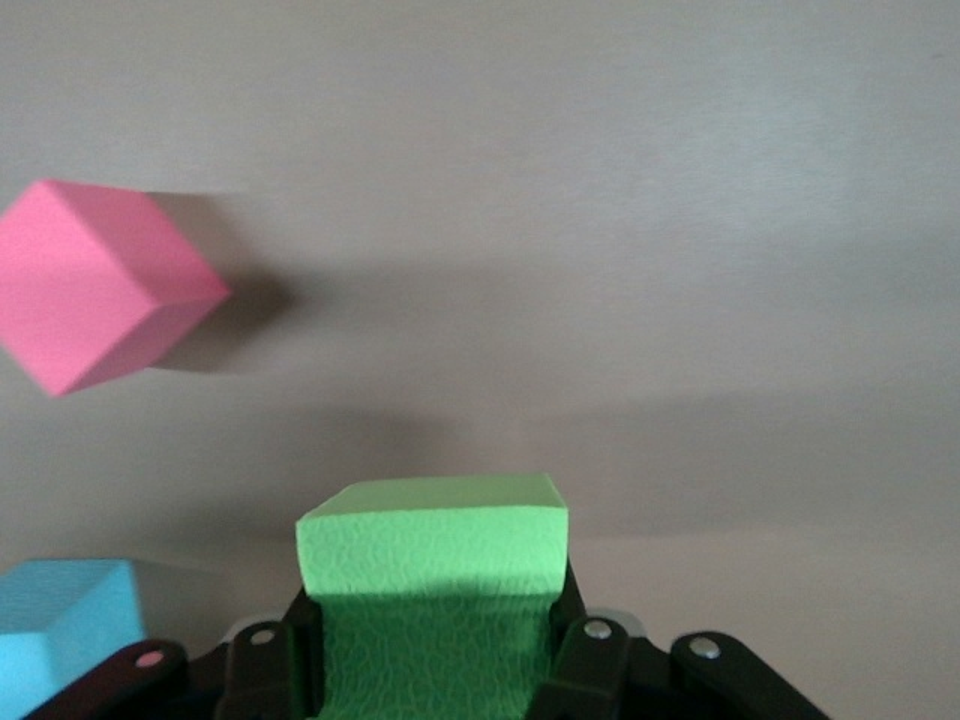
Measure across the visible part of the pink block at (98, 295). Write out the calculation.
Actual size ~ 8.3 cm
Edges: (16, 203), (156, 361)
Size in pixels = sqrt((156 - 16)**2 + (361 - 203)**2) = 211 px
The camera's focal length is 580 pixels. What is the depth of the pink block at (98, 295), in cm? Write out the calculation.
Depth = focal length * actual size / size in pixels = 580 * 8.3 / 211 = 22.8 cm
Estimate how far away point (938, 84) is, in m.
0.236
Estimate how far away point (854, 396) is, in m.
0.264
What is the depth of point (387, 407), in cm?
27.9
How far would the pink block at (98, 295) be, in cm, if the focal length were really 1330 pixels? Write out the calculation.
Depth = focal length * actual size / size in pixels = 1330 * 8.3 / 211 = 52.3 cm
